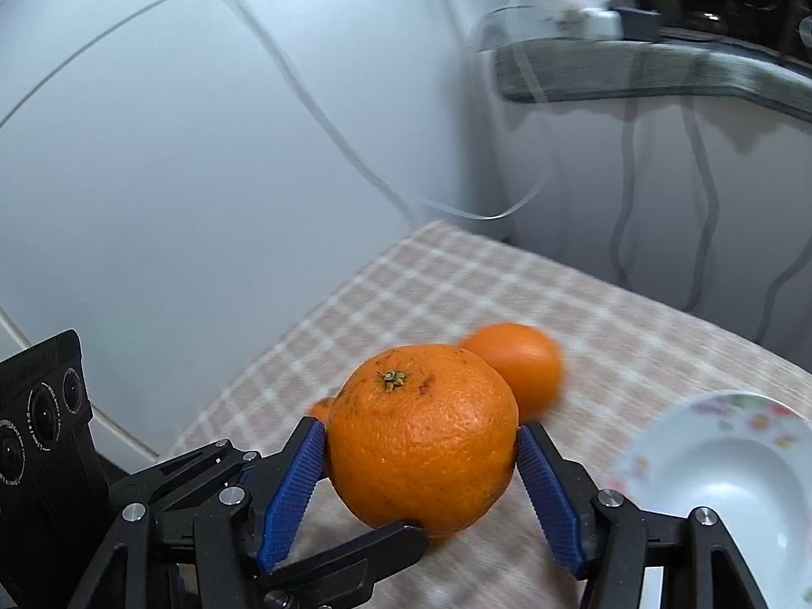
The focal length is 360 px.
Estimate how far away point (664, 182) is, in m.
0.32
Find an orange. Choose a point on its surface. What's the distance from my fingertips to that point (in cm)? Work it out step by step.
Where the fingertips would meet: at (420, 433), depth ≈ 12.9 cm
Orange: at (422, 425), depth ≈ 10.2 cm
Ahead = object depth − fingertip depth = 10.2 − 12.9 = -2.7 cm
Right of the fingertips ≈ 0.0 cm
Down from the fingertips ≈ -1.0 cm
Total distance = √(ahead² + right² + down²) = √((-2.7)² + 0.0² + (-1.0)²) = 2.9 cm
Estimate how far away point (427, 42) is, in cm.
34.3
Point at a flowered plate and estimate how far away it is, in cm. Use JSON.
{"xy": [686, 469], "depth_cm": 15.1}
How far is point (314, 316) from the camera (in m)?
0.39
